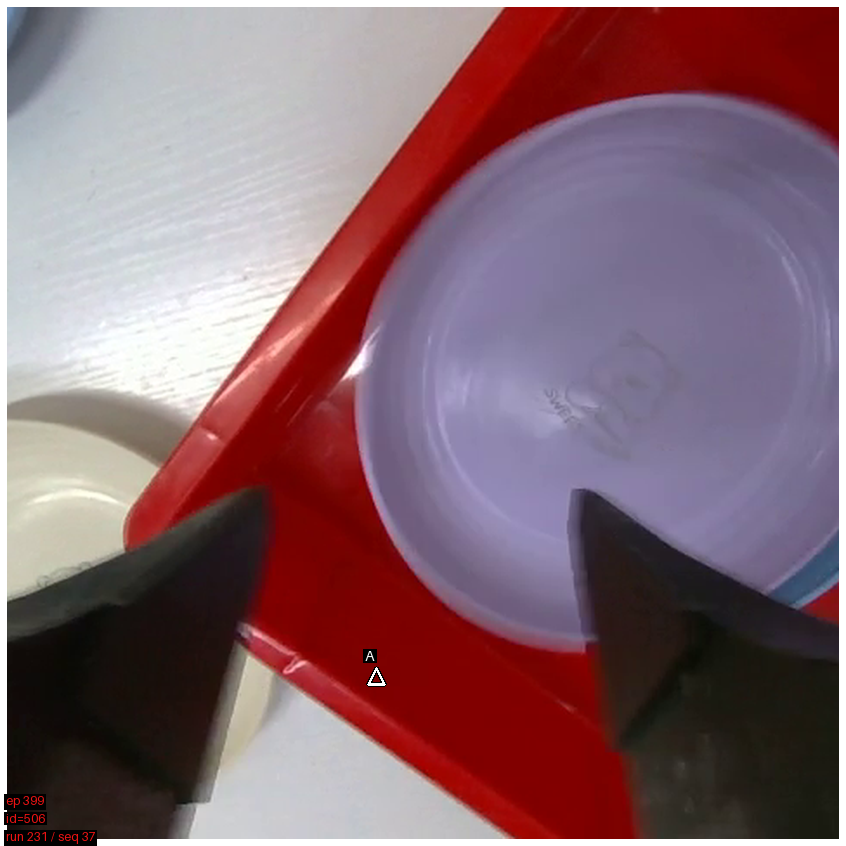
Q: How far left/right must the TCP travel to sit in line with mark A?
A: 0.7 inches left
